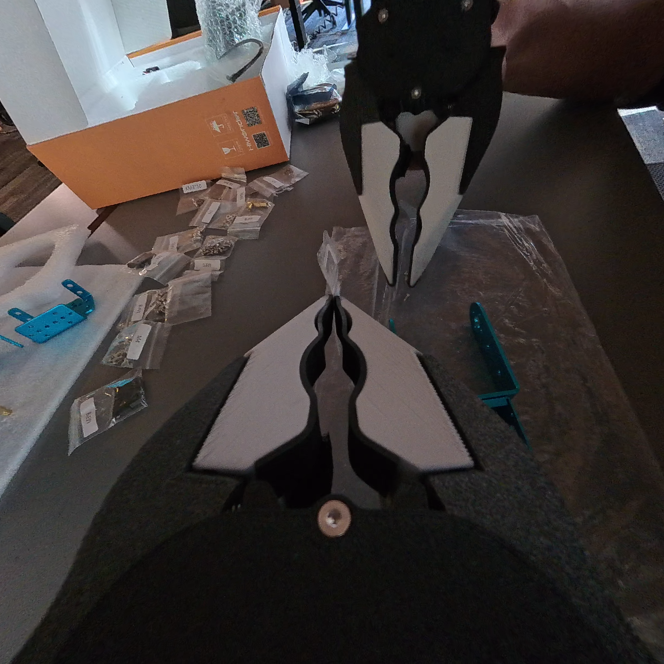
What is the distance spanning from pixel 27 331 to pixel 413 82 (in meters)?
0.355

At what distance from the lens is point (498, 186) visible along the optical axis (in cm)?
26.4

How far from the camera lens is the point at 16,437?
0.228 m

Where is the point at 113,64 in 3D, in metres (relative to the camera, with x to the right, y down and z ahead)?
(-0.353, -0.436, 0.484)

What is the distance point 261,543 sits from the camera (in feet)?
0.162

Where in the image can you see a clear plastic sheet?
(520, 280)

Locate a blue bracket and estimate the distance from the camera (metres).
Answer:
(51,322), 0.267 metres

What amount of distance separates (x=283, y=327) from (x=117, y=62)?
67.4cm

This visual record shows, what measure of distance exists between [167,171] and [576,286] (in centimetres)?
44.3

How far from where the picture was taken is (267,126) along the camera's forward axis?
13.09 inches

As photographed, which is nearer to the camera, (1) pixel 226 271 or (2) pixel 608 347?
(2) pixel 608 347

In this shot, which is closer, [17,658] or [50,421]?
[17,658]

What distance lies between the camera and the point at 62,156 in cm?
35.3

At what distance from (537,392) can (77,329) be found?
1.220 feet

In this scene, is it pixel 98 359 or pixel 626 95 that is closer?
pixel 98 359

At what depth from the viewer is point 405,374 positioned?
0.088 m

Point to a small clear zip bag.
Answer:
[329,257]

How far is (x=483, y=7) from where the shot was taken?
0.483ft

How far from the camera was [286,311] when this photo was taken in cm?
24.1

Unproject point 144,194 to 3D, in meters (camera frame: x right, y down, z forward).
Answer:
(-0.248, -0.183, 0.396)
